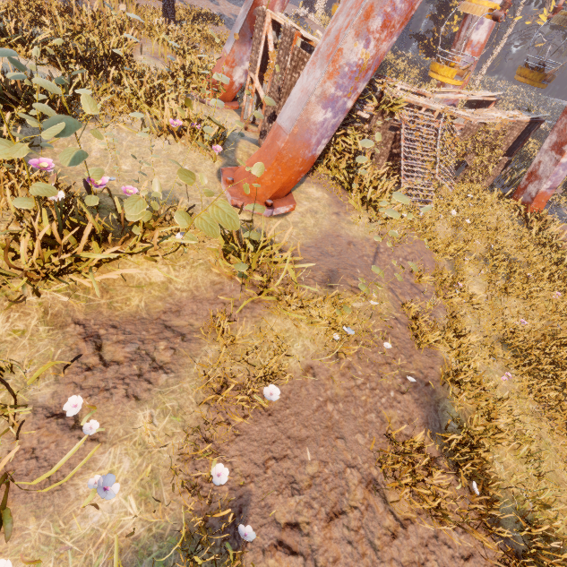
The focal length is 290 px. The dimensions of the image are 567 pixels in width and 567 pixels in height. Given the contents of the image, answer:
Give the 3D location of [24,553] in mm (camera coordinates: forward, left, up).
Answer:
(2848, 2577, -2687)

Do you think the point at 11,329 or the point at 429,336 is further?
the point at 429,336

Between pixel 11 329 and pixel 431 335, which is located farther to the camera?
pixel 431 335

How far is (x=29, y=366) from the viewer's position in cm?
396

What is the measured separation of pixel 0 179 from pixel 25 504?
5.76 metres

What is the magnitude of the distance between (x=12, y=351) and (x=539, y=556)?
27.1ft

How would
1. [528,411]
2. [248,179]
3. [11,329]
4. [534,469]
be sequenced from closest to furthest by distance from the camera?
[11,329] → [534,469] → [528,411] → [248,179]

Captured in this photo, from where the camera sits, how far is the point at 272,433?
4562mm

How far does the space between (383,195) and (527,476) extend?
859cm

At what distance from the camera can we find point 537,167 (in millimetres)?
13911

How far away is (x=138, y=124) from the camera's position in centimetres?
992

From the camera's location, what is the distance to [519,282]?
1020 centimetres

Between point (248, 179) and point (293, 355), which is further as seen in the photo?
point (248, 179)

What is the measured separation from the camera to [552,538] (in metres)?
4.57

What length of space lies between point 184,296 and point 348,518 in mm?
4779

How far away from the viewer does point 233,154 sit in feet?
33.2

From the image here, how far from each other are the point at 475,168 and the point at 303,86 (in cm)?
1192

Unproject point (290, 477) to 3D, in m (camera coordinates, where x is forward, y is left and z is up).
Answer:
(4.25, -0.11, -2.89)

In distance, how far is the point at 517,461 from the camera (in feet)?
17.8

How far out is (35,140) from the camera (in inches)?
312

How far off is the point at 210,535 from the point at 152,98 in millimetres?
12835

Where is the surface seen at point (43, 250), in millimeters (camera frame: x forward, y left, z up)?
(5044, 4223, 582)

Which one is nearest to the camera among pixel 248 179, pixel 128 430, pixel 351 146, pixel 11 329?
pixel 128 430
